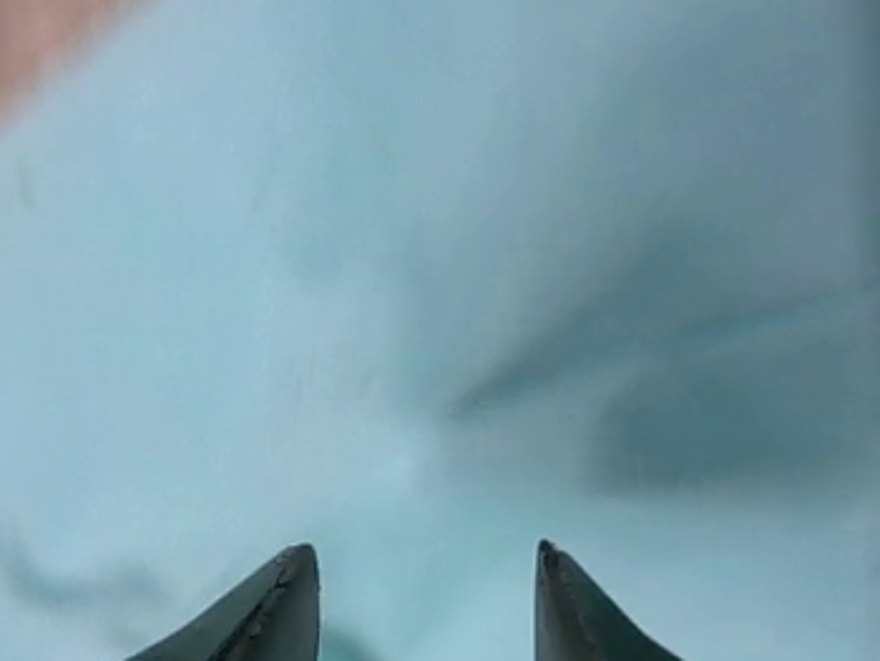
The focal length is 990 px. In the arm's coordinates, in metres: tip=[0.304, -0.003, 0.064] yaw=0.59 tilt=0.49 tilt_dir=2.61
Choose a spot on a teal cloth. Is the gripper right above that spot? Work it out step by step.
Teal cloth: pixel (597, 202)
Where the gripper would land: (490, 437)
Gap right in the image ≈ 0.018 m
Gap up in the image ≈ 0.047 m
Image right, in the arm's axes = (cos(yaw), sin(yaw)) = (cos(0.59), sin(0.59)) = (0.831, 0.556)
Image up, in the arm's axes = (-sin(yaw), cos(yaw)) = (-0.556, 0.831)
Move = gap right · image right + gap up · image up = 0.018 · (0.831, 0.556) + 0.047 · (-0.556, 0.831) = (-0.011, 0.049) m
Target = tip + move = (0.304, -0.003) + (-0.011, 0.049) = (0.293, 0.046) m
Length of the move = √((-0.011)² + 0.049²) = 0.050 m
Lined up (within 0.02 m)? 0.050 ≥ 0.02, so no
